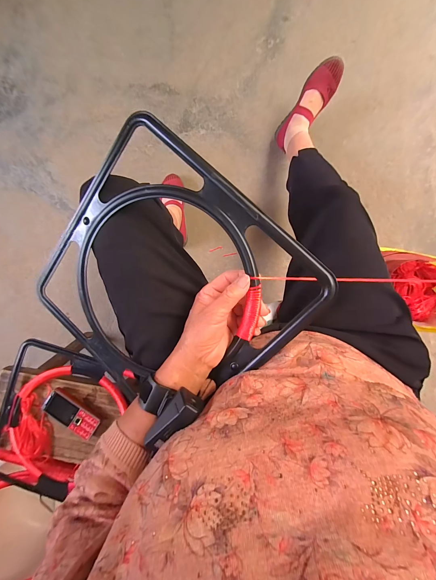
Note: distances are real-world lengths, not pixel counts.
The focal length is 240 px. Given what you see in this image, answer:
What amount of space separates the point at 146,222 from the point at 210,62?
866 millimetres

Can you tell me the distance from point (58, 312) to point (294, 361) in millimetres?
370

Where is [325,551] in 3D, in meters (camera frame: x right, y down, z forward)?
(0.060, 0.147, 0.139)

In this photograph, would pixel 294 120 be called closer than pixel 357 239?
No

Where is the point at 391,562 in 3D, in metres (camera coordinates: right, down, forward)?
(0.093, 0.145, 0.133)

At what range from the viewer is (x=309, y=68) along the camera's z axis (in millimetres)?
814

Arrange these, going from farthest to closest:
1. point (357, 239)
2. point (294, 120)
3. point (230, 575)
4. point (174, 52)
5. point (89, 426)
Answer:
1. point (174, 52)
2. point (294, 120)
3. point (89, 426)
4. point (357, 239)
5. point (230, 575)

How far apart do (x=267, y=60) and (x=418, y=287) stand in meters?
0.892

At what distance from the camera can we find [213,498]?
176 millimetres

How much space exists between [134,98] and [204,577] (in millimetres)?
1157

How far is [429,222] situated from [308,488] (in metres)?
0.985

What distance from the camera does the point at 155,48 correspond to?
2.758 feet

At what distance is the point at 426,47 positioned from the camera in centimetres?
80.8

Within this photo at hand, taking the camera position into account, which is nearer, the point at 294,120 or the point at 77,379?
the point at 77,379

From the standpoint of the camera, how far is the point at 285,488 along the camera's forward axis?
171 millimetres

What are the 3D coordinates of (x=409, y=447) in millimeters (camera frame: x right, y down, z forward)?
(136, 111, 174)

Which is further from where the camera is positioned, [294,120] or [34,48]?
[34,48]

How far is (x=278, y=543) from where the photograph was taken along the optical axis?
0.490ft

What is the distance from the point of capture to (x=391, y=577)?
0.420ft

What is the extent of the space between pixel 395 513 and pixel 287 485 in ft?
0.207

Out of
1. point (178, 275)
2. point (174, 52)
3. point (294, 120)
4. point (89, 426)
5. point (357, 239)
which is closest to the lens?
point (178, 275)

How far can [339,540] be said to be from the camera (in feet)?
0.467

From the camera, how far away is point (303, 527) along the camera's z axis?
153 mm
